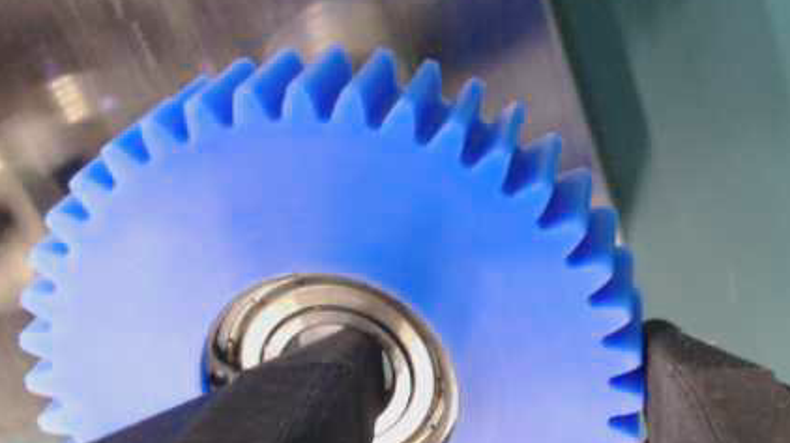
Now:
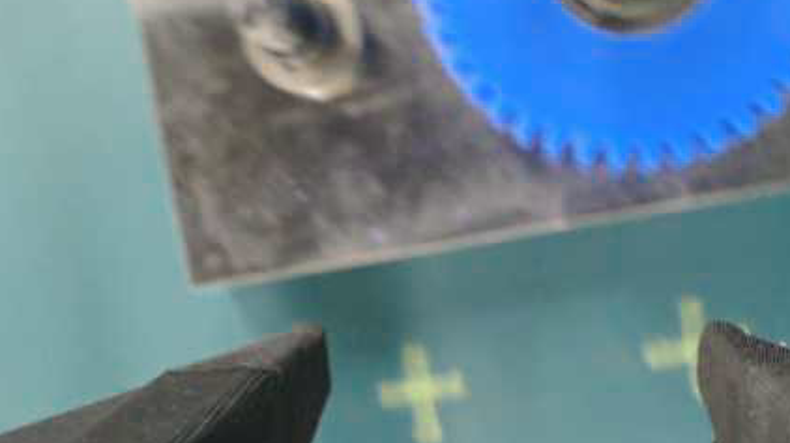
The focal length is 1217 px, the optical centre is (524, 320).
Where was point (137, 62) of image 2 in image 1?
out of view
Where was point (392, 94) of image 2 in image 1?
hidden
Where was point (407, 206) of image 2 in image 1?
hidden
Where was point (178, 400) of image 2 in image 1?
on the gripper
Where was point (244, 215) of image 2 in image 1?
out of view
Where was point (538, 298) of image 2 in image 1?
hidden
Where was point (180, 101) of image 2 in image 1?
out of view
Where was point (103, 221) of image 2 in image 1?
out of view
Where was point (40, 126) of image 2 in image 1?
out of view
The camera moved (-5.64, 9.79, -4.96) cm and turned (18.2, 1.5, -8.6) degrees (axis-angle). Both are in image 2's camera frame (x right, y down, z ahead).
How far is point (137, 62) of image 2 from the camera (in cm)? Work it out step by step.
Same point in image 1: out of view, so can't triangulate
Depth by eye ≈ 31.0 cm
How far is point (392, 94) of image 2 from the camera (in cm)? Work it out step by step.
Same point in image 1: hidden, so can't triangulate
Depth by eye ≈ 28.2 cm
